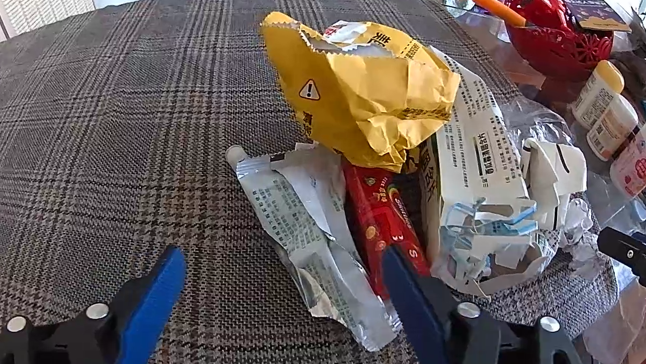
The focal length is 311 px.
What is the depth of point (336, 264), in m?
0.147
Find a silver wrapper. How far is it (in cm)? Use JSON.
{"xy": [310, 236], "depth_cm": 15.6}
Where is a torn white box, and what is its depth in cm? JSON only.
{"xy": [477, 195], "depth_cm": 14.9}
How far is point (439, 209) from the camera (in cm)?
14.9
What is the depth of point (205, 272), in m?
0.176
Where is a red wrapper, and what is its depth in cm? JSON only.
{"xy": [380, 215], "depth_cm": 16.0}
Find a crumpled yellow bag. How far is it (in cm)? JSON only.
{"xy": [364, 94], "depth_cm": 13.0}
